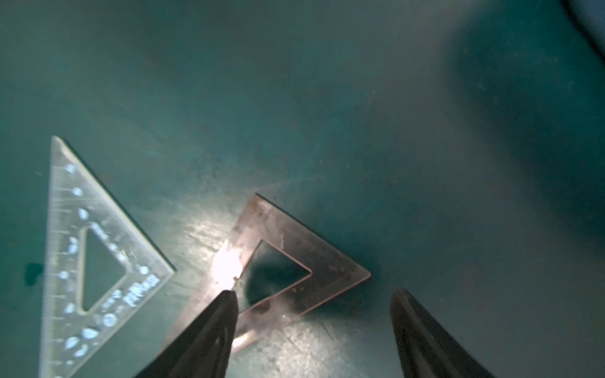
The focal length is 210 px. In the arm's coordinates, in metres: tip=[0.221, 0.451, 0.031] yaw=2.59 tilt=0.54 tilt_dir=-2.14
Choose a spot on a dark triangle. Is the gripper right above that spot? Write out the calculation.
Dark triangle: pixel (294, 236)
Spot straight below the gripper: (307, 289)
Offset right in the picture ≈ -0.008 m
Offset up in the picture ≈ 0.026 m
Picture right, in the arm's axes = (cos(yaw), sin(yaw)) = (cos(2.59), sin(2.59)) = (-0.852, 0.524)
Picture up, in the arm's axes = (-sin(yaw), cos(yaw)) = (-0.524, -0.852)
Move = offset right * picture right + offset up * picture up = -0.008 * (-0.852, 0.524) + 0.026 * (-0.524, -0.852) = (-0.007, -0.026) m
Target = tip + move = (0.221, 0.451) + (-0.007, -0.026) = (0.214, 0.425) m
Length of the move = sqrt((-0.007)^2 + (-0.026)^2) = 0.027 m
Lined up (within 0.02 m)? 0.027 >= 0.02, so no
